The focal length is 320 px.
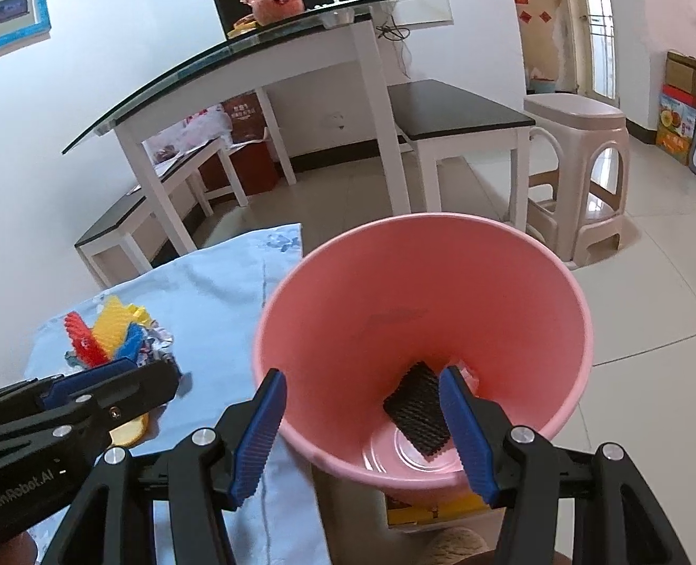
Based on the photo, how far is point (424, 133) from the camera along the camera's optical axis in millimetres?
637

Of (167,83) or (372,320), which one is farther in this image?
(167,83)

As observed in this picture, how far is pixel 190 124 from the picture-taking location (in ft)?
4.40

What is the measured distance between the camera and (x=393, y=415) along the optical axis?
1.161ft

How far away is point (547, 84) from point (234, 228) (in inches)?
110.93

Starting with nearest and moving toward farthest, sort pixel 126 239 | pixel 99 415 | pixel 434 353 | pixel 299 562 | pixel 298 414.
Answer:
pixel 99 415 < pixel 299 562 < pixel 298 414 < pixel 434 353 < pixel 126 239

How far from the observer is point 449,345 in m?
0.34

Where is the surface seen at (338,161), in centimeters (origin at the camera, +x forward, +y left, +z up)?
(179.8, 5.9, 70.3)

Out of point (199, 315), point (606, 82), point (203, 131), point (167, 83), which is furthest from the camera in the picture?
point (606, 82)

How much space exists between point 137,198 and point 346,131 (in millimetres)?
1181

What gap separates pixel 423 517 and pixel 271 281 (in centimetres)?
29.8

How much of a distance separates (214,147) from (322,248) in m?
1.46

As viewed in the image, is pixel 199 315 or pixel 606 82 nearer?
pixel 199 315

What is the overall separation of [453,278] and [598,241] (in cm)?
83.1

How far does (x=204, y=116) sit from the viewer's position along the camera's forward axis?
134.7cm

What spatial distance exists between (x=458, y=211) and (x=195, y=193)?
1.45 m

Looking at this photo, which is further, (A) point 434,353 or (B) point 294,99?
(B) point 294,99

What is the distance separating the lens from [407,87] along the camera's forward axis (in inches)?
45.62

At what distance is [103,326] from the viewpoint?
0.28m

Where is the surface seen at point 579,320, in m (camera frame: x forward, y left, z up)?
(0.159, -0.139, -0.022)

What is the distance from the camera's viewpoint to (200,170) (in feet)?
5.55

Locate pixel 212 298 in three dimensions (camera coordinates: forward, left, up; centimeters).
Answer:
(31.8, 14.2, -1.5)

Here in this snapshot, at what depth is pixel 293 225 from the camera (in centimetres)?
36.8
